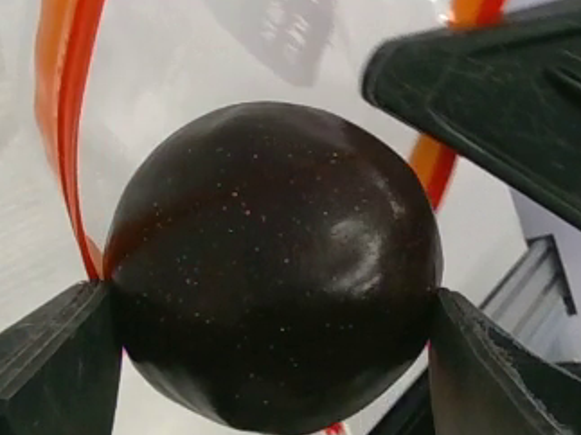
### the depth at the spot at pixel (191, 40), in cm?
The distance between the lens and the spot at pixel (191, 40) is 46.7 cm.

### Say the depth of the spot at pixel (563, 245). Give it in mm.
Relative to the camera, the spot at pixel (563, 245) sits at a depth of 849 mm.

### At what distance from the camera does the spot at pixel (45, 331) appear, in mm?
The spot at pixel (45, 331) is at a depth of 115 mm.

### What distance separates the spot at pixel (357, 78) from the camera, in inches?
The range from the camera to the spot at pixel (357, 78) is 23.7 in.

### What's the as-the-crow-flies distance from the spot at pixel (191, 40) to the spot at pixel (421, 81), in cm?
Straight-line distance, the spot at pixel (191, 40) to the spot at pixel (421, 81): 33.4 cm.

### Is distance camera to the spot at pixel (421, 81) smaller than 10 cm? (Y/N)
N.

